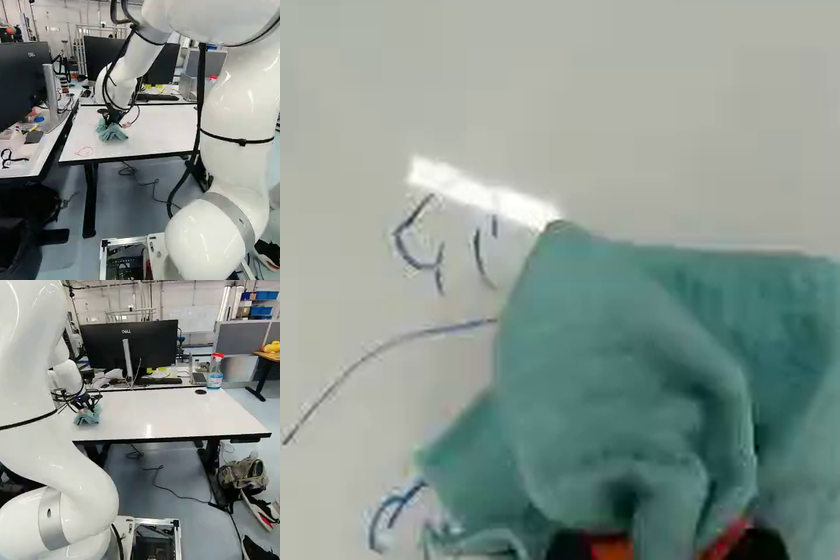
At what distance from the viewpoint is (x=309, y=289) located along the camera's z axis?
0.248m

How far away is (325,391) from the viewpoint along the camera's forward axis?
9.16 inches

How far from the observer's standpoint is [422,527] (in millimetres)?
209

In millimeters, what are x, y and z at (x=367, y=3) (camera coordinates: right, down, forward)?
(-75, -108, 292)

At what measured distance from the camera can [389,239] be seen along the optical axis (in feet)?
0.825

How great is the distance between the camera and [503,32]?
0.278 metres

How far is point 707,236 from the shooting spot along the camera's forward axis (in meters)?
0.233

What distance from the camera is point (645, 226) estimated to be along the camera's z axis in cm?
23.9

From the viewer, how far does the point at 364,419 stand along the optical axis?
22.7cm

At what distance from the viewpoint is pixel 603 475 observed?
0.458ft
